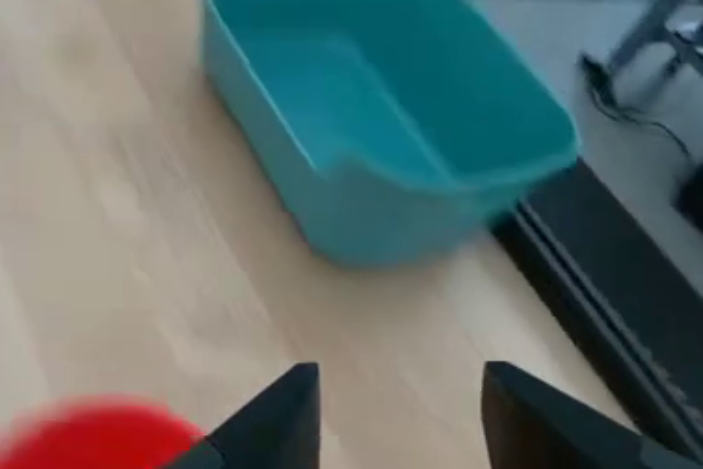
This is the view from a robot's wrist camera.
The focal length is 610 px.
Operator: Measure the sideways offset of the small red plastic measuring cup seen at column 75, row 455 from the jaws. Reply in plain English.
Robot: To line the gripper up with the small red plastic measuring cup seen at column 75, row 455, it needs to move 95 millimetres left.
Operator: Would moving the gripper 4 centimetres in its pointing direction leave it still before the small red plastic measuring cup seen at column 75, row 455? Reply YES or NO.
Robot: YES
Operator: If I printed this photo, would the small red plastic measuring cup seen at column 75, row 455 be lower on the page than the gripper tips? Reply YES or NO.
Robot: YES.
